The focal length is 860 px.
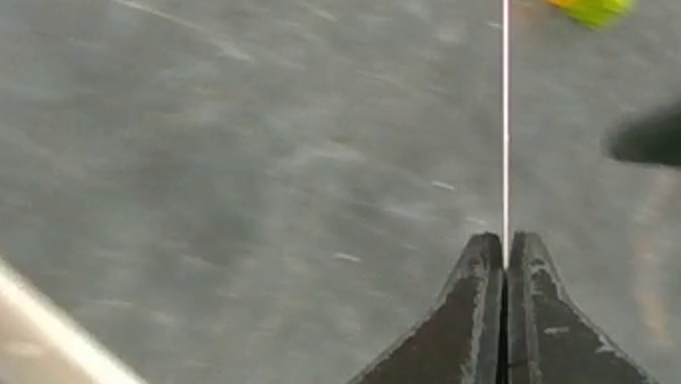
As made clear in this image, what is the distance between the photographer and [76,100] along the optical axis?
0.375 m

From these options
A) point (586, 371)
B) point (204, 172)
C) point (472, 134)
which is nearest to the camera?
point (586, 371)

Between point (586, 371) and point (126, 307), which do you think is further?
point (126, 307)

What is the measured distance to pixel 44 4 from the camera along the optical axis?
384 mm

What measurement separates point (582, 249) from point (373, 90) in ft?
0.490

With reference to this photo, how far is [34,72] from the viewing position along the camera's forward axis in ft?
1.219

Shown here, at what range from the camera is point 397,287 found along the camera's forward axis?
413 mm

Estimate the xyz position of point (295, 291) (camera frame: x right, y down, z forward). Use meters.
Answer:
(-0.017, 0.043, 0.389)

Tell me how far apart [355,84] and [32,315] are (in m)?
0.213

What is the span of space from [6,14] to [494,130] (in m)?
0.244

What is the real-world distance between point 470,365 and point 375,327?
12.31 inches

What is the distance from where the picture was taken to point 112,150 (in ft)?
1.230

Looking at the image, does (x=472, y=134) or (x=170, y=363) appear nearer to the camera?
(x=170, y=363)

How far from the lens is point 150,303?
1.177 ft

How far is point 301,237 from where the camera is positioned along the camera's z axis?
400 mm

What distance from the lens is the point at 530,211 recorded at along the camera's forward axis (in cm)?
46.9

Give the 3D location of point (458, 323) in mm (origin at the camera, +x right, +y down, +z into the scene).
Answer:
(14, 15, 102)

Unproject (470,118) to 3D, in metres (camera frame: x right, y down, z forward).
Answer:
(0.073, -0.041, 0.473)

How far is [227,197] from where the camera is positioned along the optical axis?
391 mm

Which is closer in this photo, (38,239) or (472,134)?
(38,239)

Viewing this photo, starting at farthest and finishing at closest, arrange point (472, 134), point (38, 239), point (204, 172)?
point (472, 134)
point (204, 172)
point (38, 239)

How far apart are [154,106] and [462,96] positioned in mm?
170

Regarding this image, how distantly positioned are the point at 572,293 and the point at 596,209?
6.1 cm
